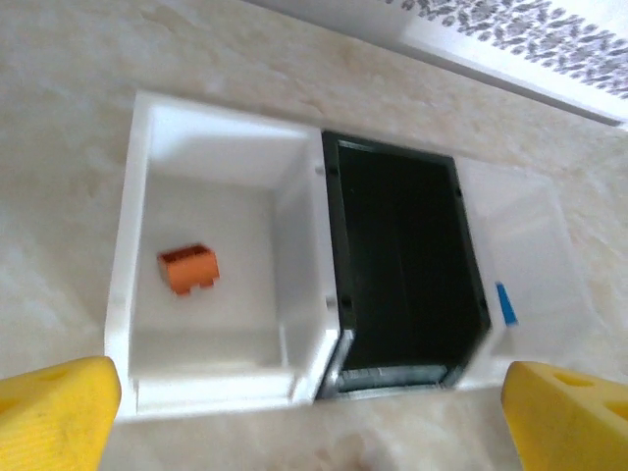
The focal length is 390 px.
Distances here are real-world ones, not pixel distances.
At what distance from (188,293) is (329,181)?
0.410 feet

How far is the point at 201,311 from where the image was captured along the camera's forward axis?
0.888 feet

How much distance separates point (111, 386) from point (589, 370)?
1.579ft

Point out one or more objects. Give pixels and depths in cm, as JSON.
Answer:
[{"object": "translucent bin", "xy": [530, 246], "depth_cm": 36.4}, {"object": "white bin", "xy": [132, 196], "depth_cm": 20.5}]

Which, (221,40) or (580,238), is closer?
(221,40)

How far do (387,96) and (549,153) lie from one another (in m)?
0.265

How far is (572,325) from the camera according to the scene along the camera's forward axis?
32.2 centimetres

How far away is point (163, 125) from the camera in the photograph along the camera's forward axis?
24.3 centimetres

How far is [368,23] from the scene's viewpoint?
1.506 ft

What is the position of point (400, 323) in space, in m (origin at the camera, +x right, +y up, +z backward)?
(0.080, -0.072, -0.329)

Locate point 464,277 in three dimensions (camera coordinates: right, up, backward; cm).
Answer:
(11.5, -2.8, -28.1)

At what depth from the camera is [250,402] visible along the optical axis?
0.236m

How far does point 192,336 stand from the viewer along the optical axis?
263 millimetres

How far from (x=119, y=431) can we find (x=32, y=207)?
0.155 meters

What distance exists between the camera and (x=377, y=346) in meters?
0.314

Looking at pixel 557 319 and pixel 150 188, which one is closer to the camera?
pixel 150 188

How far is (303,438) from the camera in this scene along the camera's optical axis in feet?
0.885

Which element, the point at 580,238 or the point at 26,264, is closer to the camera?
the point at 26,264
